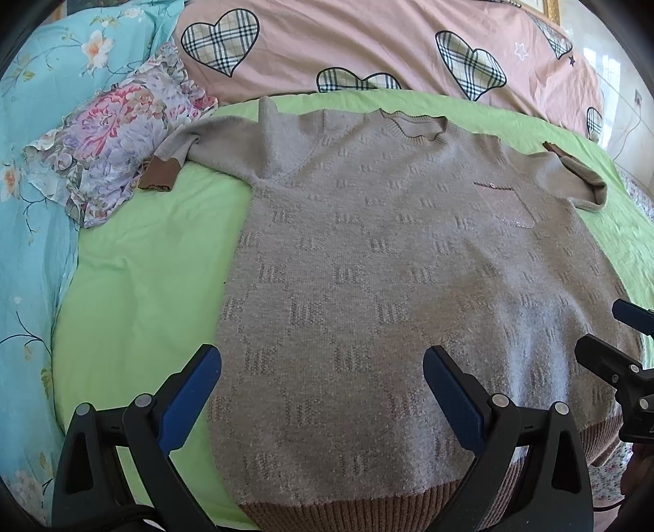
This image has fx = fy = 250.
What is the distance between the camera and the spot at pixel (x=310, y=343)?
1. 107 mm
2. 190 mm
2. 190 mm
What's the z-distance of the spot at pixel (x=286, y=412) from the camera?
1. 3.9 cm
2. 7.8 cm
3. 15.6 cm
3. 15.6 cm
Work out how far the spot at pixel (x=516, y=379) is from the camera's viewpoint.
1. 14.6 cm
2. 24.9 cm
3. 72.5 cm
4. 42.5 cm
1. 14.6 cm
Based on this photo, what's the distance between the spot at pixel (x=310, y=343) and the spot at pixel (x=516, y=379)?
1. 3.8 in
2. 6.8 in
2. 6.8 in
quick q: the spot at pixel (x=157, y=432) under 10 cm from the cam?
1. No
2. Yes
2. Yes
